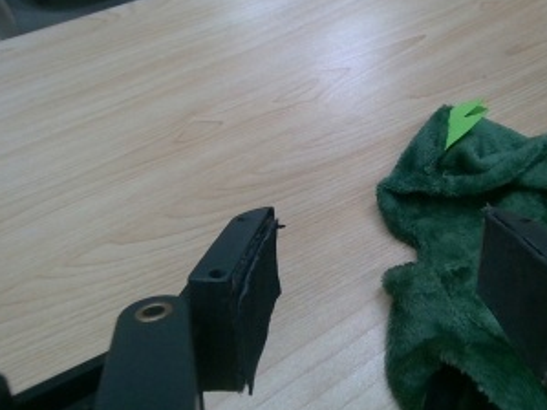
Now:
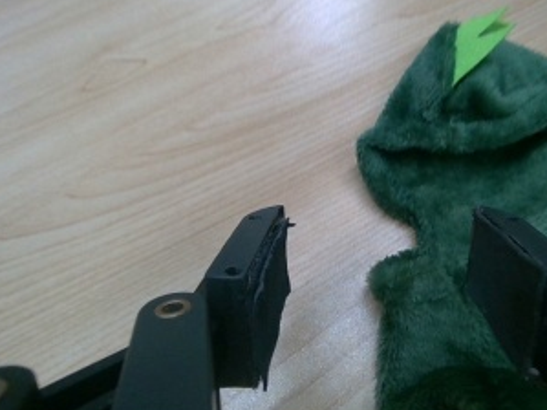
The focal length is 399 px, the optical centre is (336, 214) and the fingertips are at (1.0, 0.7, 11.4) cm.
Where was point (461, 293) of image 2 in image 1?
[449, 290]
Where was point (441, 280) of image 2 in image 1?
[432, 279]
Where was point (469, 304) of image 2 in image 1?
[452, 297]
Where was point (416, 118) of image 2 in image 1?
[419, 171]
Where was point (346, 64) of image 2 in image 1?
[369, 131]
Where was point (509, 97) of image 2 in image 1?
[484, 159]
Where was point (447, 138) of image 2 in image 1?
[440, 185]
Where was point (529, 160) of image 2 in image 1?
[500, 204]
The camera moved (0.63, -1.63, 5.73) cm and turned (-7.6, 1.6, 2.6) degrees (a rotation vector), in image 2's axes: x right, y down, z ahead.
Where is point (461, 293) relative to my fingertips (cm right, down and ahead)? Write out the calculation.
Same point in image 1: (449, 290)
Lens distortion: small
Corrected for the turn = (449, 290) rotated by (7.6, -1.6, -2.6) degrees = (437, 231)
Parallax in y = 231 − 293 = -62 px
Pixels from centre = 231 − 214 = 17 px
Depth = (focal length × move down − pixels from centre × move ahead) / parallax = (399 × (-1.63) − 17 × 5.73) / (-62) = (-650.37 − 97.41) / (-62) = -747.78 / (-62) = 12.1 cm
Right of the camera = (x − centre x) × depth / focal length = (461 − 336) × 12.1 / 399 = 3.8 cm
Down from the camera = (y − centre y) × depth / focal length = (293 − 214) × 12.1 / 399 = 2.4 cm
From the fingertips = (right, down, depth) − fingertips = (3.8, 2.4, 12.1) − (1.0, 0.7, 11.4) = (2.8, 1.7, 0.7) cm
Would closing now pinch that exact spot? maybe
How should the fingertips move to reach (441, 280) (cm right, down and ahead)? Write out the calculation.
Same point in image 1: (432, 279)
Lens distortion: small
Corrected for the turn = (432, 279) rotated by (7.6, -1.6, -2.6) degrees = (421, 221)
Parallax in y = 221 − 280 = -59 px
Pixels from centre = 221 − 214 = 7 px
Depth = (focal length × move down − pixels from centre × move ahead) / parallax = (399 × (-1.63) − 7 × 5.73) / (-59) = (-650.37 − 40.11) / (-59) = -690.48 / (-59) = 11.7 cm
Right of the camera = (x − centre x) × depth / focal length = (441 − 336) × 11.7 / 399 = 3.1 cm
Down from the camera = (y − centre y) × depth / focal length = (280 − 214) × 11.7 / 399 = 1.9 cm
From the fingertips = (right, down, depth) − fingertips = (3.1, 1.9, 11.7) − (1.0, 0.7, 11.4) = (2.1, 1.2, 0.3) cm
Would closing now pinch that exact spot? maybe
